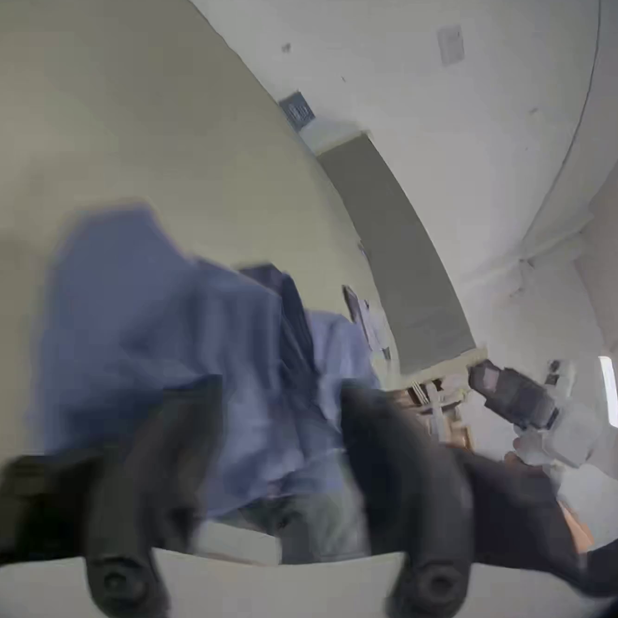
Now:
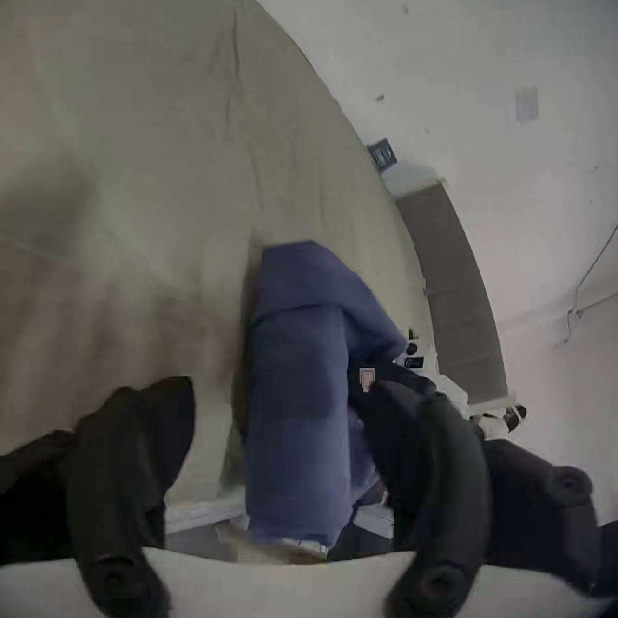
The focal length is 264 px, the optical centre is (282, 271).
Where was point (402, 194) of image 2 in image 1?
[324, 150]
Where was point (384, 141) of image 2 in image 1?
[297, 94]
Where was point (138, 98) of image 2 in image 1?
out of view
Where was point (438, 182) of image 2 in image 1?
[363, 134]
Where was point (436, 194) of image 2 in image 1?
[361, 146]
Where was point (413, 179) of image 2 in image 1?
[334, 134]
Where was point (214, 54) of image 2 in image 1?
out of view
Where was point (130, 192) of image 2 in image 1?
out of view
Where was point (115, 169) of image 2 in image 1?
out of view
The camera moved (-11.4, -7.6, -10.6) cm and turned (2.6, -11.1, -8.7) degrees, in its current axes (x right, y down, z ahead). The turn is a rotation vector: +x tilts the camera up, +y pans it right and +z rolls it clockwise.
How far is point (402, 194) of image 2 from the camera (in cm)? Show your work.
Match in image 1: (324, 150)
Lens distortion: too large to triangulate
Depth ~ 135.8 cm
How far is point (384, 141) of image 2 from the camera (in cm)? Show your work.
Match in image 1: (297, 94)
Lens distortion: too large to triangulate
Depth ~ 115.4 cm
